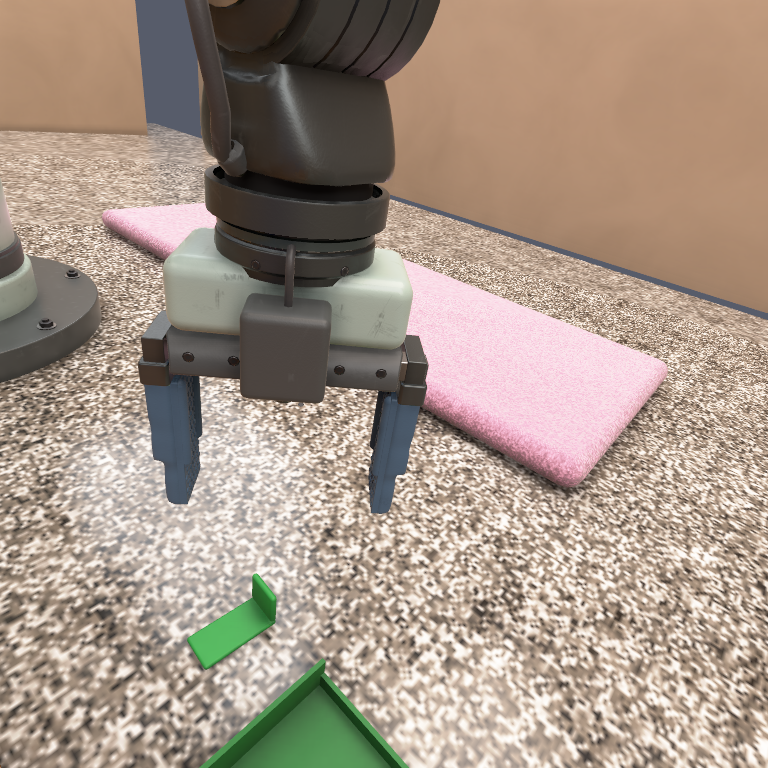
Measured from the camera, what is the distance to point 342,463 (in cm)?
66.5

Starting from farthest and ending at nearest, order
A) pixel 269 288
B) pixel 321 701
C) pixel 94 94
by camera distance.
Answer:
pixel 94 94 > pixel 321 701 > pixel 269 288

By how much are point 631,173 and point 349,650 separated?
175.2cm

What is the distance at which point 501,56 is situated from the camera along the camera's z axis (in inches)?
70.94

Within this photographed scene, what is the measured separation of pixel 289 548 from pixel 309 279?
0.420 m

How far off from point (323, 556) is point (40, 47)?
2.869m

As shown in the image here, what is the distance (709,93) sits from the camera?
146.3cm

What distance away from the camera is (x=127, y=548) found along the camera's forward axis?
1.664ft

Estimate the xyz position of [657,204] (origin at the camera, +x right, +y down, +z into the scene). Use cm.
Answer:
(89.9, -59.0, 163.6)

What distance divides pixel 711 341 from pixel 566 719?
1.141 m

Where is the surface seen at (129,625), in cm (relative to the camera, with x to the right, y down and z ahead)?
(-22.6, 21.4, 44.1)

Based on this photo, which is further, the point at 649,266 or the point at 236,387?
the point at 649,266

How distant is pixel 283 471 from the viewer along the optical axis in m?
0.636

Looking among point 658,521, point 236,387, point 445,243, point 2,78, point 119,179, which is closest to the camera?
point 658,521

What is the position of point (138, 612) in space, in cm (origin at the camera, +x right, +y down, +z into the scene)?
(-22.3, 20.8, 45.2)

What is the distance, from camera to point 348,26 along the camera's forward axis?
0.472ft

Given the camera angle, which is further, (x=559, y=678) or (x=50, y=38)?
(x=50, y=38)

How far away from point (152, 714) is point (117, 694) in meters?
0.034

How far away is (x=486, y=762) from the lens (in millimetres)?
389

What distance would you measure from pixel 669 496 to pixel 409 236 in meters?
1.252

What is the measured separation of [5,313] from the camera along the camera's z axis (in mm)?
768

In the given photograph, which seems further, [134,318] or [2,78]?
[2,78]

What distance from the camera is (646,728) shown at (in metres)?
0.428
